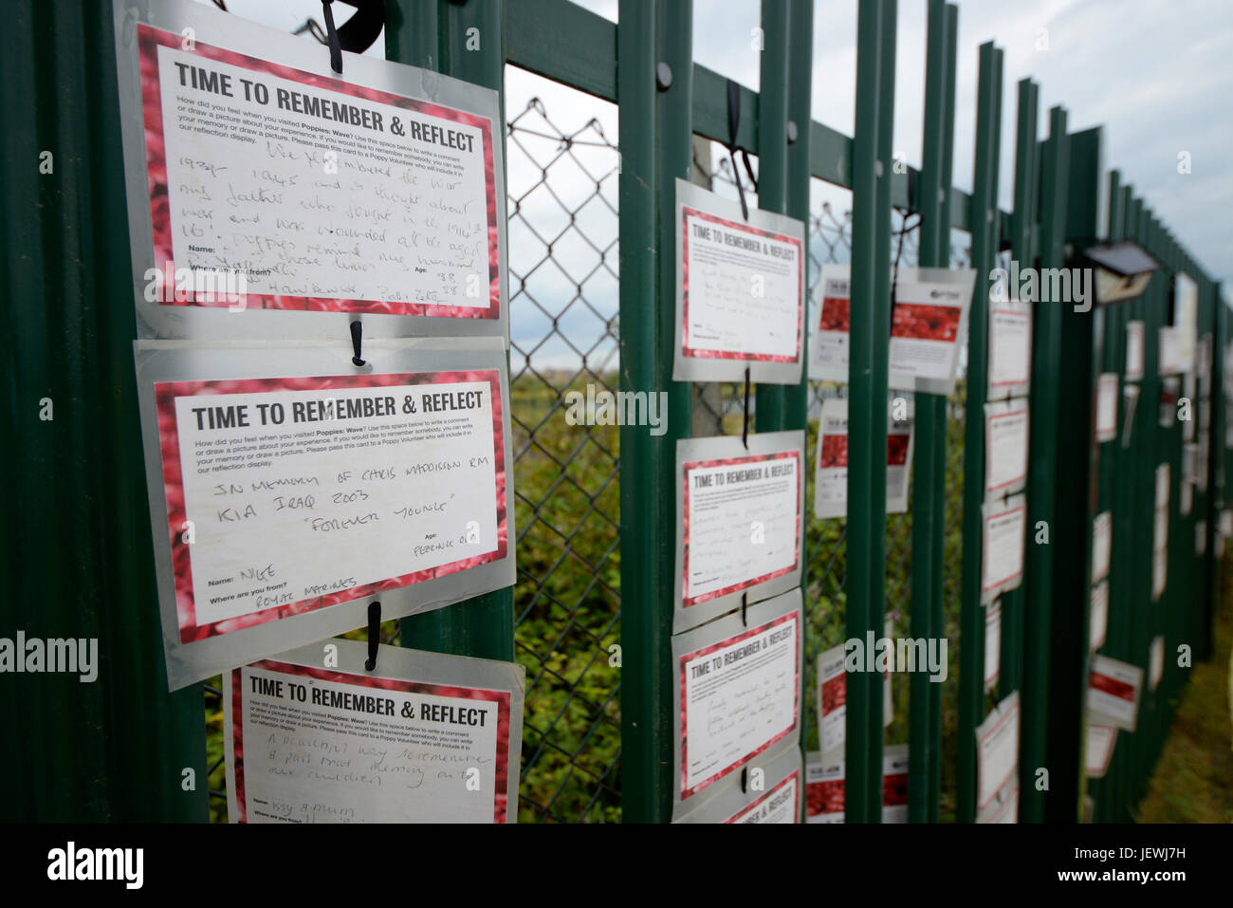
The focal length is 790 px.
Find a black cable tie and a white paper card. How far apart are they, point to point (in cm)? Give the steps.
Black cable tie: at (732, 142), depth: about 52.1 cm
White paper card: at (321, 486), depth: about 35.0 cm
Offset across the image: about 30.1 cm
Depth offset = 52.1 - 35.0 = 17.1 cm
Total distance = sqrt(offset across the image^2 + depth offset^2) = sqrt(30.1^2 + 17.1^2) = 34.6 cm
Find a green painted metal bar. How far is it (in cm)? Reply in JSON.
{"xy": [974, 435], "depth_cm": 80.1}
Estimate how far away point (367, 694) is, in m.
0.38
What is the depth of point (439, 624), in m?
0.39
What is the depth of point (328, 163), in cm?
34.8
